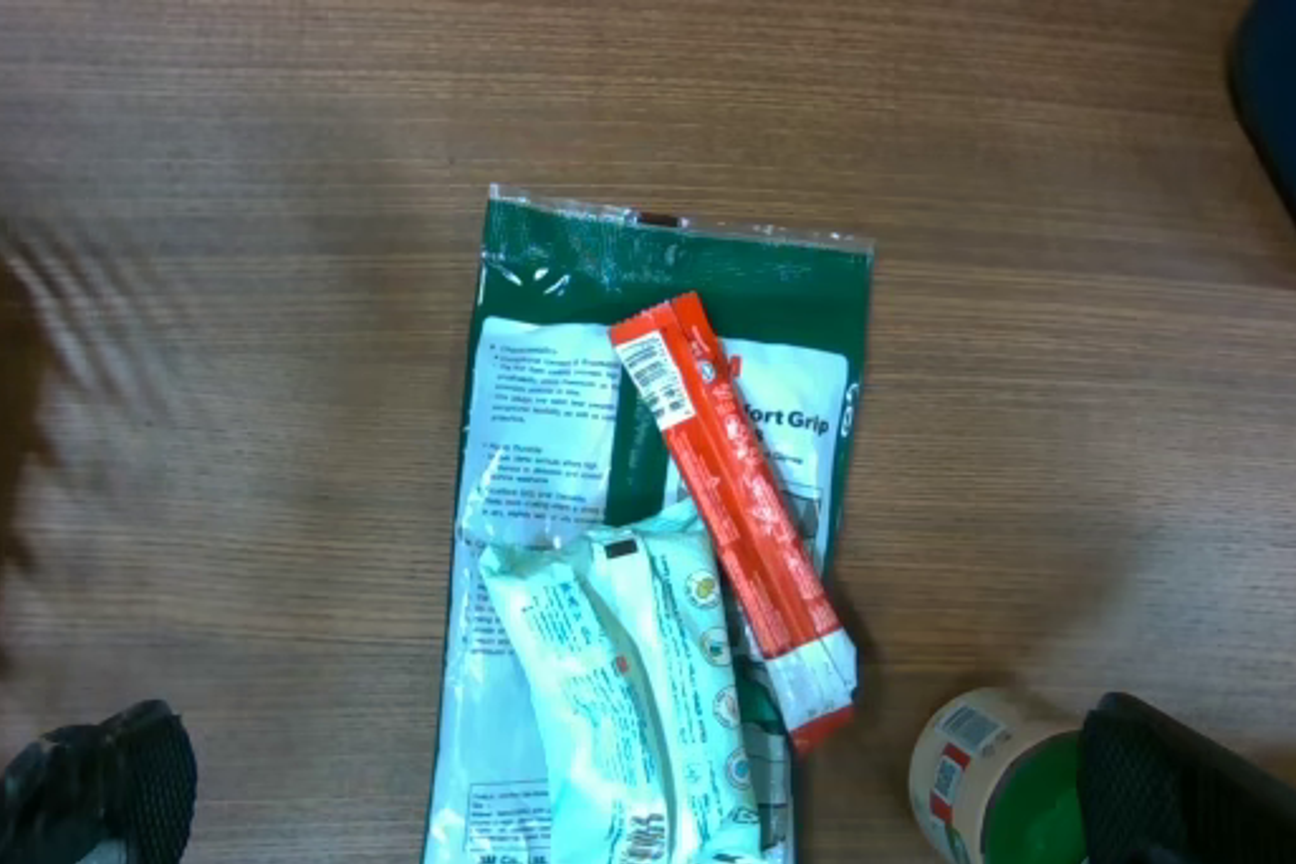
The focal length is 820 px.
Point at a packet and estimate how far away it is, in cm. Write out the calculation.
Pixel: (605, 602)
Edges: (539, 721), (734, 679)
Span in pixels = sqrt((734 - 539)^2 + (721 - 679)^2) = 199 px
Physical span: about 6.2 cm
Depth = focal length * physical span / span in pixels = 820 * 6.2 / 199 = 25.5 cm
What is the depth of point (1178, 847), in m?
0.08
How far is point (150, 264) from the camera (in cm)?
28.8
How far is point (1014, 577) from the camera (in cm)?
30.6
